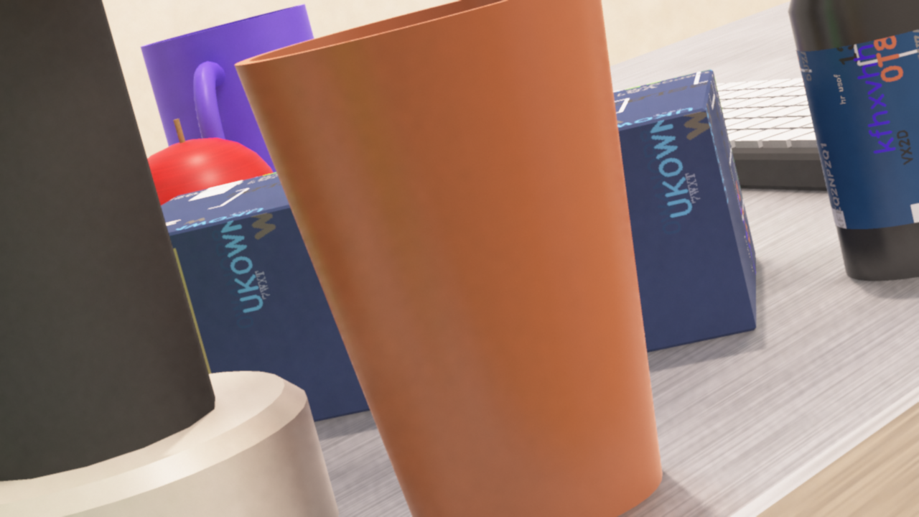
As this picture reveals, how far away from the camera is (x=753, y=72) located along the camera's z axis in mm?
1093

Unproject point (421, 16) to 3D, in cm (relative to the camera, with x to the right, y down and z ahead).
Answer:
(-0.8, -5.4, 41.2)

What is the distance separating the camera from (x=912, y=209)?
500 mm

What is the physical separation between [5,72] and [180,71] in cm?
50.0

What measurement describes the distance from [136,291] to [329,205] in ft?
0.162

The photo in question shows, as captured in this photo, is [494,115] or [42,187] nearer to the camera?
[494,115]

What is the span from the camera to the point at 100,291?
1.230 feet

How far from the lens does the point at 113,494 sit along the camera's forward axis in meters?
0.360

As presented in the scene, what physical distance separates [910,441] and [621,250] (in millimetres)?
82

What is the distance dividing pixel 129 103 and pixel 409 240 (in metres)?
0.078

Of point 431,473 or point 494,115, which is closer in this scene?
point 494,115

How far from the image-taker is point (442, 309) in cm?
35.6

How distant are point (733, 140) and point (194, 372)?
1.233 ft

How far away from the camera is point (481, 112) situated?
34.6 cm

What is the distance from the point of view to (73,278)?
14.67 inches

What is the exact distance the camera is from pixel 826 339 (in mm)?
464

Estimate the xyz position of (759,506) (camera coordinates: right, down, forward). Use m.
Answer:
(0.058, 0.048, 0.361)

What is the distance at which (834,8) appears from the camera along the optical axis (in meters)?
0.495

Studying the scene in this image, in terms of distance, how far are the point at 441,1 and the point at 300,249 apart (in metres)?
3.012

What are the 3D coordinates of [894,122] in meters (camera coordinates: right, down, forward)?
(0.116, -0.036, 0.496)
